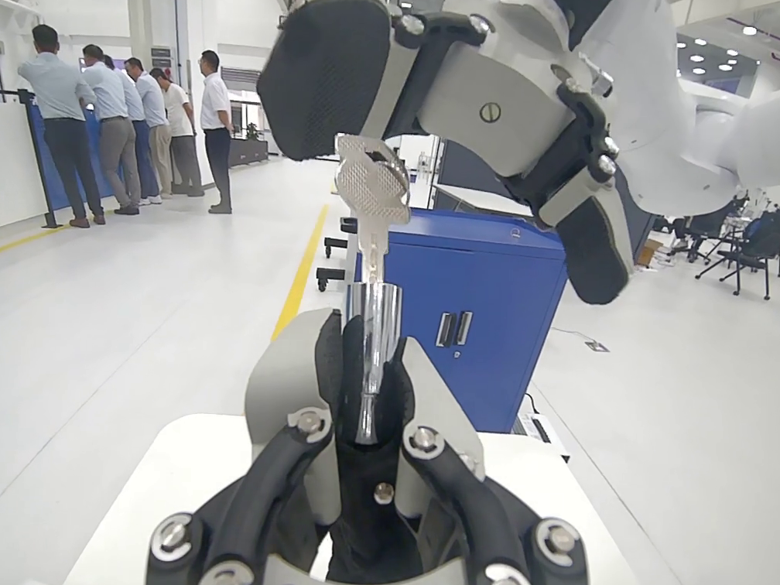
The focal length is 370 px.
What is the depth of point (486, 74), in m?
0.143
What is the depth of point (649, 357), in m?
2.378
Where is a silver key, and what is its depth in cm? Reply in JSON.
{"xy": [374, 185], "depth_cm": 12.6}
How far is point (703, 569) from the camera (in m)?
1.089
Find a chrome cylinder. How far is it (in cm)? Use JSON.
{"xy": [377, 304], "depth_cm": 11.6}
